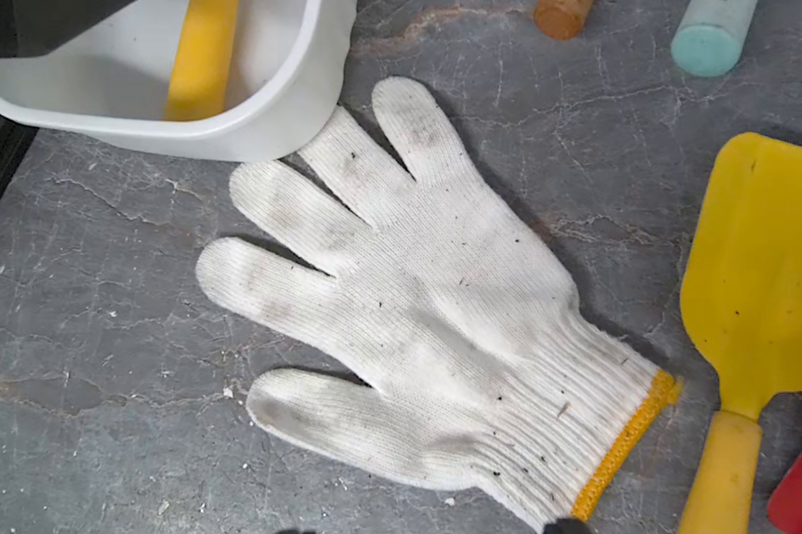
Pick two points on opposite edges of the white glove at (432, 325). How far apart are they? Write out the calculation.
Actual size ~ 13.3 cm
Opposite edges: (293, 444), (538, 235)
Apparent size = sqrt((538 - 293)**2 + (444 - 235)**2) = 322 px
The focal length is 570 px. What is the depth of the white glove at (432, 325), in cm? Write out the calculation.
Distance = focal length * actual size / apparent size = 570 * 13.3 / 322 = 23.5 cm
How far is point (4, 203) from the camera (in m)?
0.305
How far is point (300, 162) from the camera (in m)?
0.282
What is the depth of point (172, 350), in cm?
27.4
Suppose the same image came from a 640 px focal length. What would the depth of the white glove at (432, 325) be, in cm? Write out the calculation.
Distance = focal length * actual size / apparent size = 640 * 13.3 / 322 = 26.4 cm
